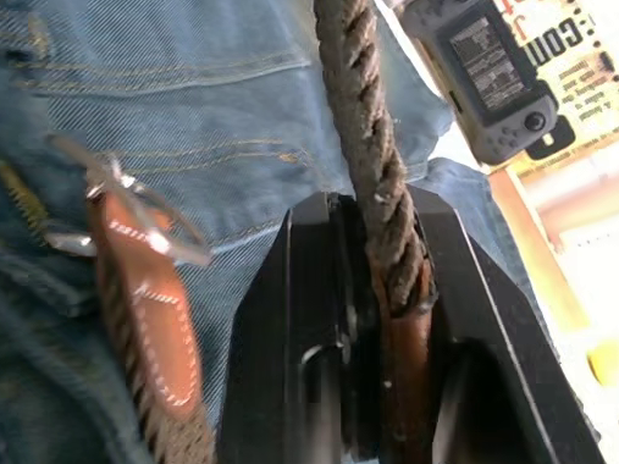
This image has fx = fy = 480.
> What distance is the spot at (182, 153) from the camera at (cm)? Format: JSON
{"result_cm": 18.9}
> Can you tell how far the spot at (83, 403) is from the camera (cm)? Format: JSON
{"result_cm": 11.1}
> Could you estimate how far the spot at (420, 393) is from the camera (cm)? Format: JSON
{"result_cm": 6.0}
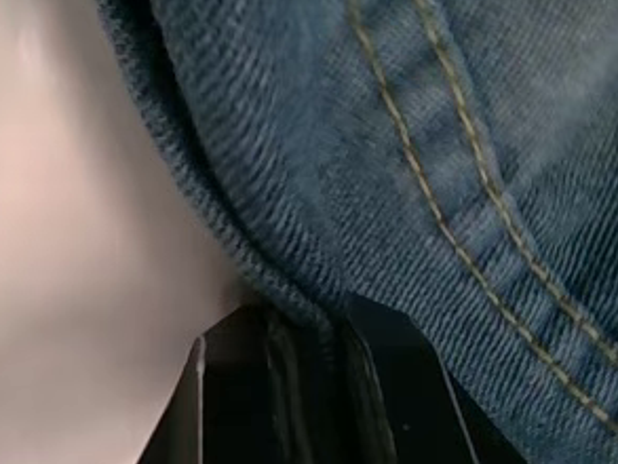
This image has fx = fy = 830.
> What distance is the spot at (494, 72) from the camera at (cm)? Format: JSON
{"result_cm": 9.4}
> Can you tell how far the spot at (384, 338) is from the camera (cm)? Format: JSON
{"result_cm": 7.5}
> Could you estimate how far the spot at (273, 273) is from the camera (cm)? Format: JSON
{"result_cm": 8.0}
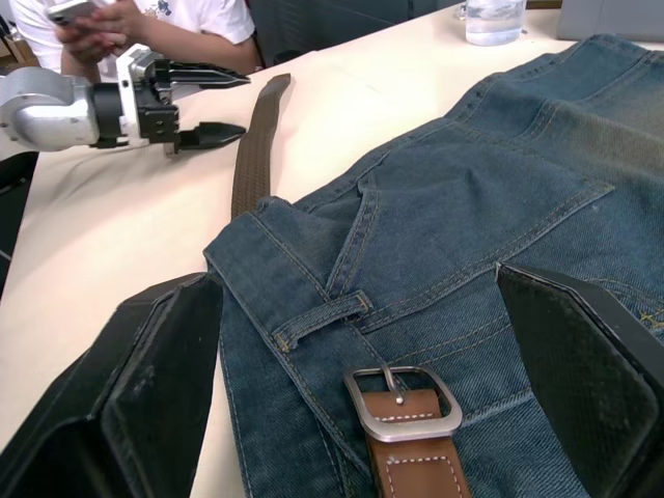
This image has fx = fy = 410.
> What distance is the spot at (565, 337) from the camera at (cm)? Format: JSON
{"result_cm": 7.3}
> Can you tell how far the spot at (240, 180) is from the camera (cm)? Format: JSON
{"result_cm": 36.0}
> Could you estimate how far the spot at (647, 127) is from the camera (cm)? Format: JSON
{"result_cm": 29.5}
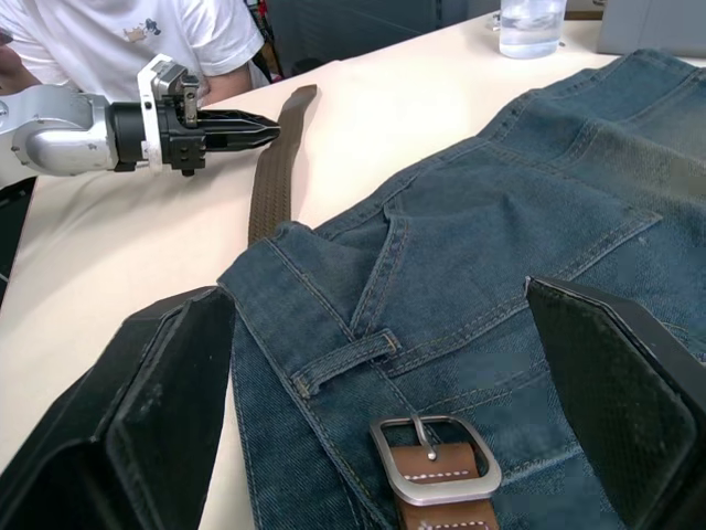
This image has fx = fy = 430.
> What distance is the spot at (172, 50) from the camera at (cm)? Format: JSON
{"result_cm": 76.3}
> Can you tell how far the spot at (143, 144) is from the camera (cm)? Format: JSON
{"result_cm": 34.8}
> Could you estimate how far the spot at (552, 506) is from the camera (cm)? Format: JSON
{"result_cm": 15.9}
